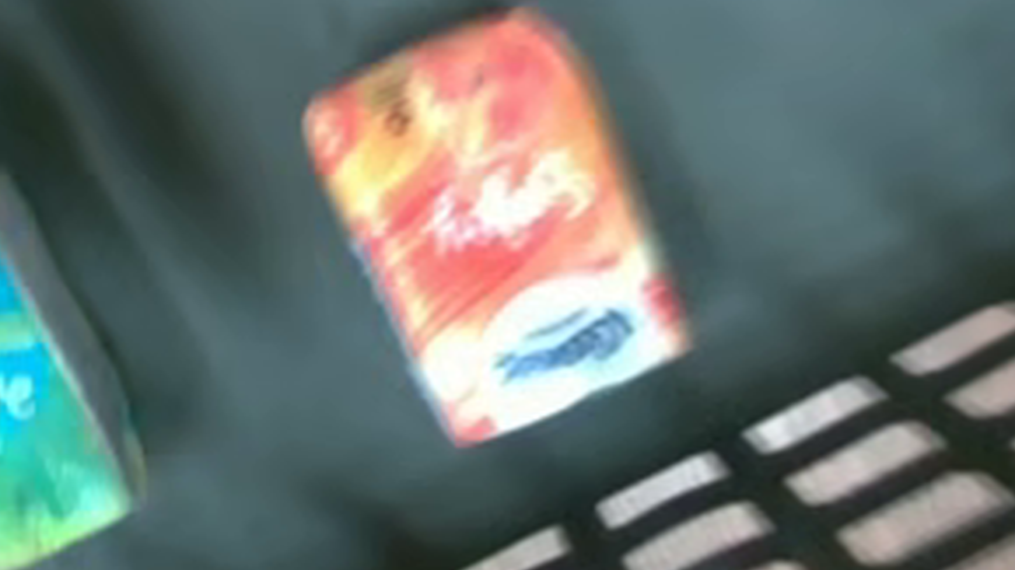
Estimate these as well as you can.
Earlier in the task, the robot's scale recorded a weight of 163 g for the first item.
**Question:** width of the object at (495, 218)? Roughly is fine. Reply in plain English.
**Answer:** It's about 5cm across.

**Question:** Along the viewing direction, how far away is the green carton at (12, 421)? Roughly is fine. Reply in plain English.
**Answer:** Estimated at 22cm.

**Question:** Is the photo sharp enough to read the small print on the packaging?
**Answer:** No, the image is blurry and the small print can't be read.

**Question:** What's the z-distance of the object at (495, 218) from the camera? Roughly is fine. Reply in plain English.
**Answer:** Close to 22cm.

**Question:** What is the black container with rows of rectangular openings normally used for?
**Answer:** Holding or carrying items

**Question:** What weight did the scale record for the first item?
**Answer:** The scale recorded 163 g for the first item.

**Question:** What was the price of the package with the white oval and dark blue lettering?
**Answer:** Can't tell from the photo

